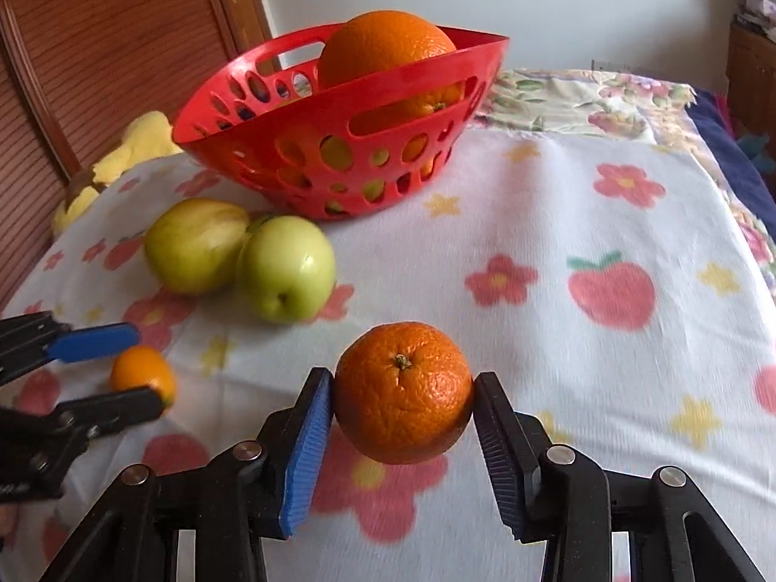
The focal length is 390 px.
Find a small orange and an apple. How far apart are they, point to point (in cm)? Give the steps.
Small orange: at (404, 381), depth ~ 10.3 cm
Apple: at (287, 259), depth ~ 16.8 cm
Offset across the image ~ 6.3 cm
Depth offset = 16.8 - 10.3 = 6.5 cm
Distance = sqrt(offset across the image**2 + depth offset**2) = sqrt(6.3**2 + 6.5**2) = 9.1 cm
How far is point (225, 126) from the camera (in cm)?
27.9
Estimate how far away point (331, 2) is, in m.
1.717
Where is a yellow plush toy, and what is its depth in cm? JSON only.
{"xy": [147, 136], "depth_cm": 61.3}
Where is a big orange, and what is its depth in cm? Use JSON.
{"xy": [382, 39], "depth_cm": 16.5}
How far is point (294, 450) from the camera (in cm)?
7.9
